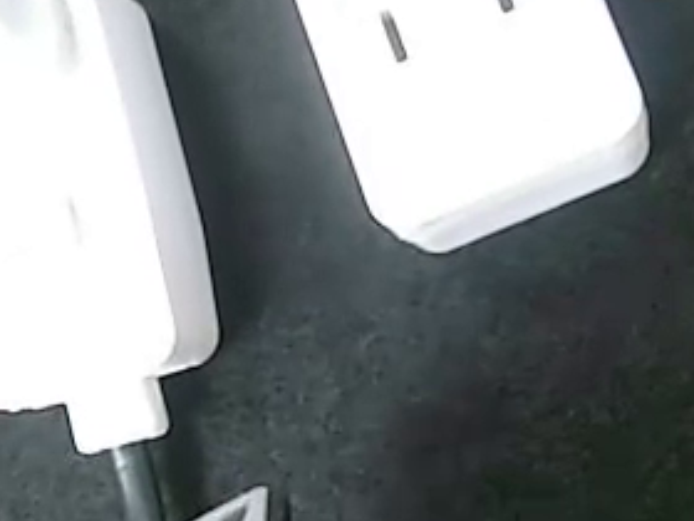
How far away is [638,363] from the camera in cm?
13.4

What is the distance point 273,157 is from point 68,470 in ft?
0.16

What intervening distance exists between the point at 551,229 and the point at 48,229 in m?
0.06

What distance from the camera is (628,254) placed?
0.444ft

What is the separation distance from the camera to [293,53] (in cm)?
14.8

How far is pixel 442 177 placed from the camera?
11.9 cm

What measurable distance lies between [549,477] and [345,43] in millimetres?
56

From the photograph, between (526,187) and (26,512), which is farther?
(26,512)

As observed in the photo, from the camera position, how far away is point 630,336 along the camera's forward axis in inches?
5.29

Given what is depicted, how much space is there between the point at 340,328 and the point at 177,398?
0.02 meters

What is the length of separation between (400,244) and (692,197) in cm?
3.5

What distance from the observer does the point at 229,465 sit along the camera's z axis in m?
0.14

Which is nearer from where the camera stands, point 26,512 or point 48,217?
point 48,217

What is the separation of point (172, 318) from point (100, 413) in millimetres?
16

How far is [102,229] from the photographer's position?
130mm

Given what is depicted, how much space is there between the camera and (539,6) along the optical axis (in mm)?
118

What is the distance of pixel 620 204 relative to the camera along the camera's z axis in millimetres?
136

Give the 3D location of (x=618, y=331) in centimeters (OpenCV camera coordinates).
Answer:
(3.2, 0.8, 13.5)

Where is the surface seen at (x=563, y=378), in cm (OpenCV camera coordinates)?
(2.6, 1.4, 13.6)

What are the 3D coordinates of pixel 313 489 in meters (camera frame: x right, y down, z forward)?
(-0.004, 0.029, 0.142)
